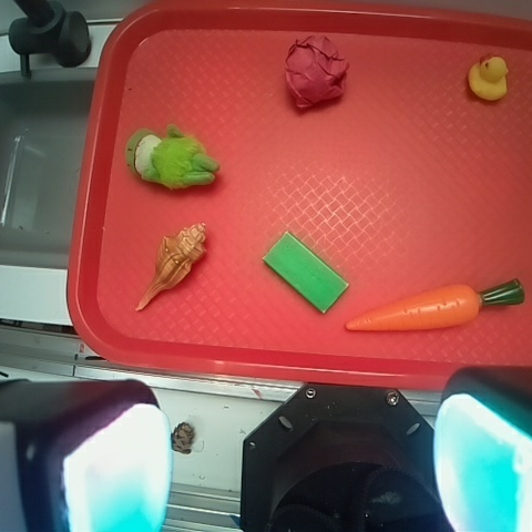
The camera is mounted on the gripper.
[request] A tool is carried from the green block seen at (x=302, y=268) straight over to the orange carrot. Does it head left or right in the picture?
[1] left [2] right
[reply] [2]
[request] If a robot correctly reported which side of the green block seen at (x=302, y=268) the orange carrot is on, what did it report, left or right?
[1] left [2] right
[reply] [2]
